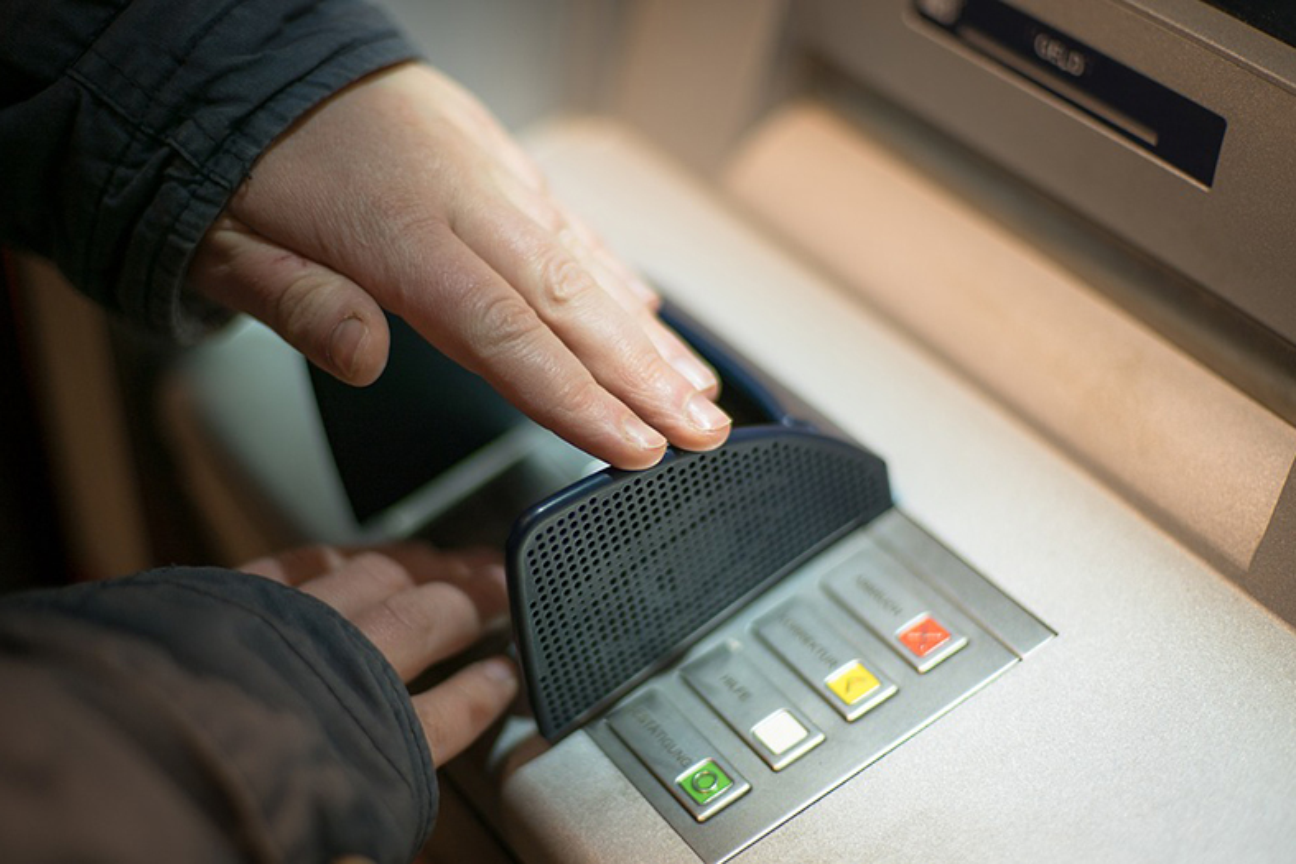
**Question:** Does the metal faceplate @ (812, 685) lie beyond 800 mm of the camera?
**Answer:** No.

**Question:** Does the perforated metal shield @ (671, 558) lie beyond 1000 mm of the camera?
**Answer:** No.

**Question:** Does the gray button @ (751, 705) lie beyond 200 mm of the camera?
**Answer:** Yes.

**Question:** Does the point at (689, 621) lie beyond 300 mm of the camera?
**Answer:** Yes.

